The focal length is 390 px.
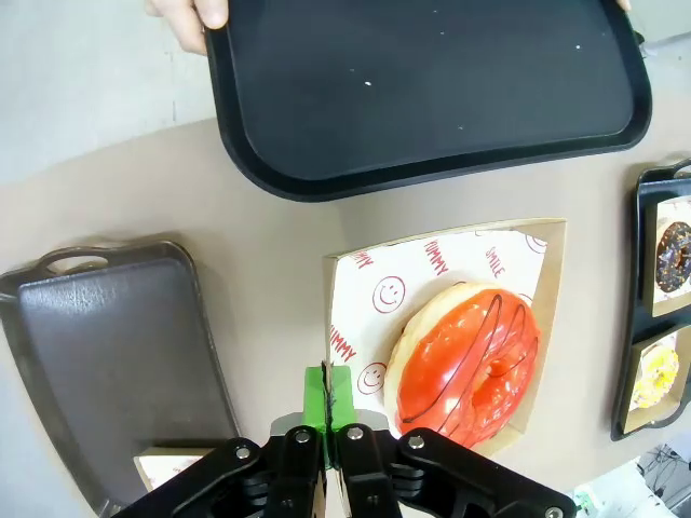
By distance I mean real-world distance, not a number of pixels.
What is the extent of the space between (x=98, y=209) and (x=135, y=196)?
4.6 centimetres

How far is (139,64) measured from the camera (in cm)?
32.3

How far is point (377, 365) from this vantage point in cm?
16.6

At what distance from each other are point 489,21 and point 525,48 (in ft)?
0.11

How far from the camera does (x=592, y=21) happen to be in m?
0.22

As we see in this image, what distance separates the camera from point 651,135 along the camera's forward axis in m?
0.36

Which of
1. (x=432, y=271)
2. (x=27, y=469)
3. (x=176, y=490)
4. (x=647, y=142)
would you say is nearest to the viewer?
(x=176, y=490)

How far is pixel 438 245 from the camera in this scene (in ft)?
0.52

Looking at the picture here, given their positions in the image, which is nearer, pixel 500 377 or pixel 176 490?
pixel 176 490

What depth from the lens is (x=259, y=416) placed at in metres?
0.41

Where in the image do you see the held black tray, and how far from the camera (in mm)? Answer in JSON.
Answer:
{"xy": [432, 87], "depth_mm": 236}

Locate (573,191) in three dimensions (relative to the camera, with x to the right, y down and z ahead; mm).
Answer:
(260, -83, 374)

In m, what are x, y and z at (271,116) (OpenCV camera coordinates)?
(-0.043, -0.097, 0.236)

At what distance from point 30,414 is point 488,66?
650 mm

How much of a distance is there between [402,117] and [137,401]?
0.40 metres

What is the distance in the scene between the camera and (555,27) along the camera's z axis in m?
0.23

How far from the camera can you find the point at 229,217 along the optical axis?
360mm

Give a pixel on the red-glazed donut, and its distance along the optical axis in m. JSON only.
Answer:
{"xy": [466, 366], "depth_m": 0.161}

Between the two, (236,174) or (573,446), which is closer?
(236,174)
